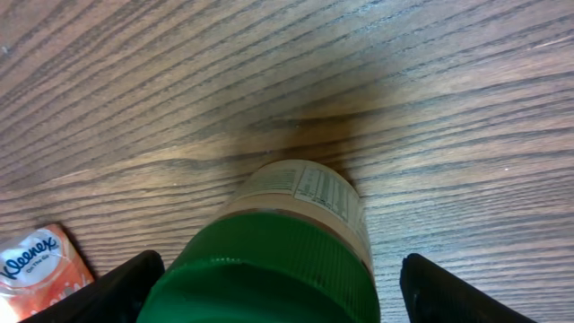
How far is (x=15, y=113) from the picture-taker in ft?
0.552

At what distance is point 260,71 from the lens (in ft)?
0.443

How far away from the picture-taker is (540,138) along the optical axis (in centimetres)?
12.1

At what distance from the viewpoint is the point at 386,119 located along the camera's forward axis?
0.130 metres

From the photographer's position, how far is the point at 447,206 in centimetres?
13.5

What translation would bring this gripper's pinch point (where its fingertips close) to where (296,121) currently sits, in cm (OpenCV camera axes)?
(0.6, -5.3, 4.3)

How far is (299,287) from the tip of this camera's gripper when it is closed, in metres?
0.040

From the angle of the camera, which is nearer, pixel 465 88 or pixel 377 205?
pixel 465 88

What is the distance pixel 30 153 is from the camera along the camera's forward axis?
0.174 m

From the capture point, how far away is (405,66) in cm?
12.3

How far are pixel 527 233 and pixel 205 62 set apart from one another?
16.9 centimetres

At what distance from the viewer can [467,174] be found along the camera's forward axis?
5.11 inches

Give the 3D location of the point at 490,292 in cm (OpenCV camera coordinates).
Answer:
(10.2, 6.6, 14.2)

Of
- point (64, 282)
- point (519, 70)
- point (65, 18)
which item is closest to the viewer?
point (519, 70)

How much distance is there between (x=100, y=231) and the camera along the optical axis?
0.590 ft

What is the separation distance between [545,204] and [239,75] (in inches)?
5.86

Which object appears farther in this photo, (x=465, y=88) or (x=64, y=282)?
(x=64, y=282)

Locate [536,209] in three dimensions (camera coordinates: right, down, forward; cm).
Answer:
(11.2, 2.2, 12.8)

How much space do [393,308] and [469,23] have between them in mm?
140

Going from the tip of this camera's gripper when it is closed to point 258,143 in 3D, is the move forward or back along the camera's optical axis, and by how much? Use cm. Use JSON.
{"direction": "forward", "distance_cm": 5.0}

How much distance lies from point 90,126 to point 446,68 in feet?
0.595

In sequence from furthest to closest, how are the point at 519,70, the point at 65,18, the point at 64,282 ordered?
the point at 64,282
the point at 65,18
the point at 519,70

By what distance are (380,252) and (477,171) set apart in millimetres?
59

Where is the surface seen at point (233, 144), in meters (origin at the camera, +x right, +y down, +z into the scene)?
(-0.026, -0.008, 0.147)

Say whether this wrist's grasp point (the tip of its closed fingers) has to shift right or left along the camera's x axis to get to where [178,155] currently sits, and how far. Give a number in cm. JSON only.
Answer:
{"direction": "left", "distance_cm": 5.7}

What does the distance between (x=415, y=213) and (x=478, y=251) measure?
3.5 cm

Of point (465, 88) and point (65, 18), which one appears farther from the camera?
point (65, 18)
